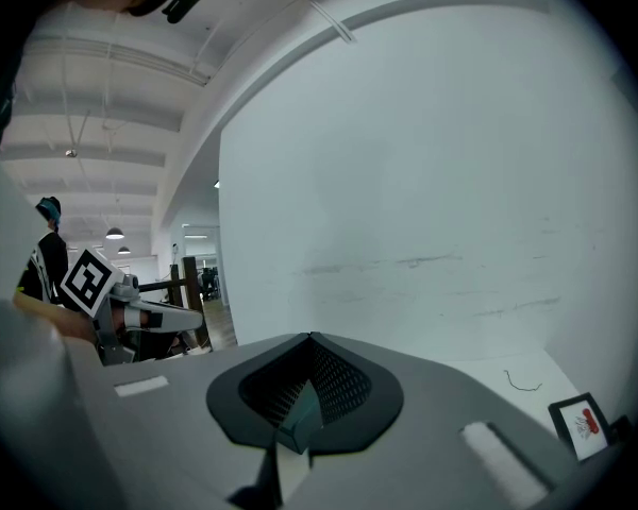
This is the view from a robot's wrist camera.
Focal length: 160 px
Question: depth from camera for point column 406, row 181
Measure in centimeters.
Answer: Point column 406, row 181 lies at roughly 36.6 centimeters from the camera.

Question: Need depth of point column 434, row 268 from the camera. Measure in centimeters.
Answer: The camera is separated from point column 434, row 268 by 34.7 centimeters.

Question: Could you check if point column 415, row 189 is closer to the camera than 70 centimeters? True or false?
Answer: True.

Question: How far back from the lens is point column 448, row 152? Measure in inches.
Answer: Seen from the camera, point column 448, row 152 lies at a depth of 11.8 inches.

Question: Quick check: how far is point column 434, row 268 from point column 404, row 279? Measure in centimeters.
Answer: The real-world distance between point column 434, row 268 and point column 404, row 279 is approximately 8.0 centimeters.

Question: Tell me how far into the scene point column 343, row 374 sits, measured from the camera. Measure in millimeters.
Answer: The distance from the camera to point column 343, row 374 is 72 millimeters.

